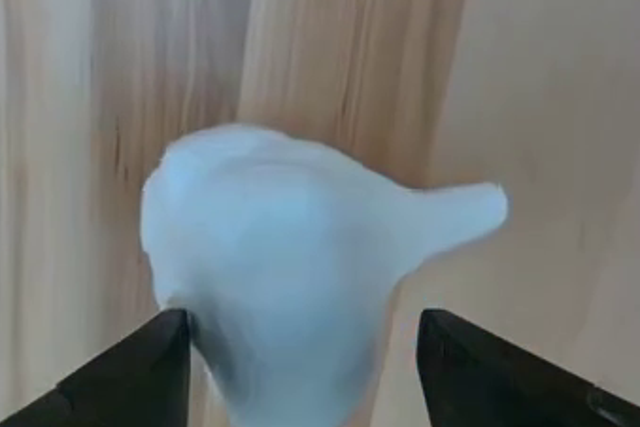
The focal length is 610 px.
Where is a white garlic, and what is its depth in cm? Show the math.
Location: (287, 305)
Edge pixels: (165, 149), (384, 322)
Apparent span = √((384 − 165)² + (322 − 149)²) = 279 px
Physical span ≈ 5.5 cm
Distance = focal length × physical span ÷ apparent span = 610 × 5.5 ÷ 279 = 12.0 cm
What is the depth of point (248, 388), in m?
0.112
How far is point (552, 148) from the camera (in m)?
0.135
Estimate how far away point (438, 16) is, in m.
0.128
